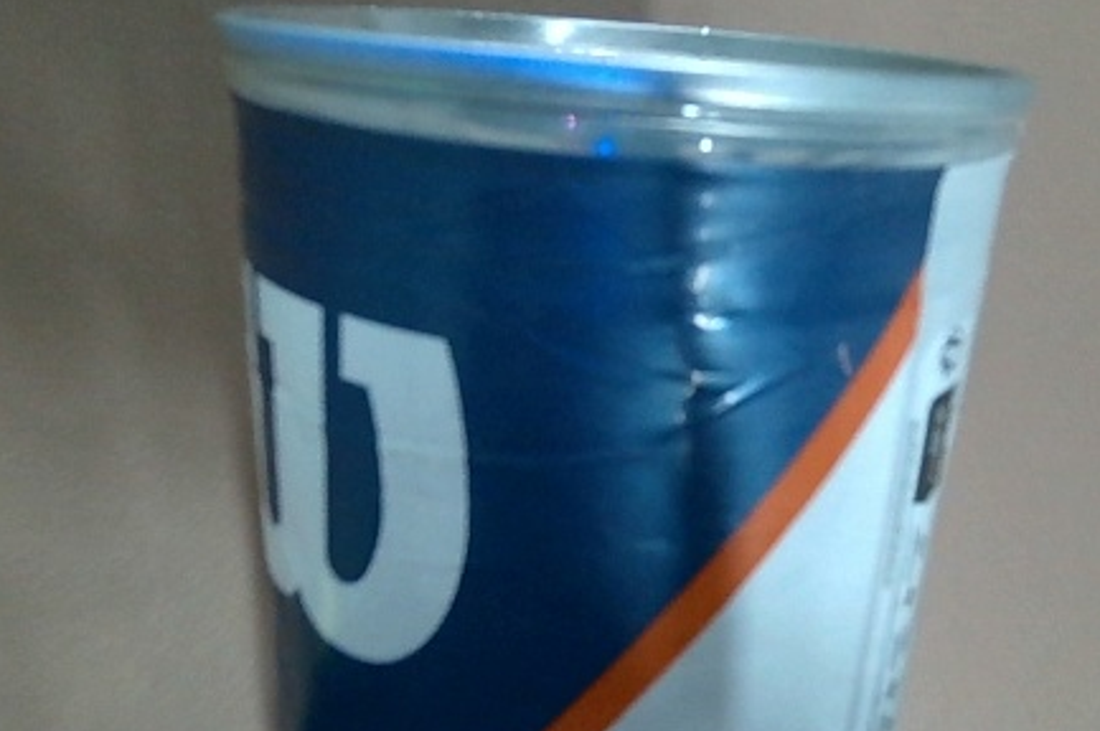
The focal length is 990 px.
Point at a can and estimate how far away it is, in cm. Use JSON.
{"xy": [593, 478], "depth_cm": 8.4}
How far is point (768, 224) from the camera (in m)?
0.08
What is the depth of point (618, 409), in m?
0.08
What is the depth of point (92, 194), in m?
0.17
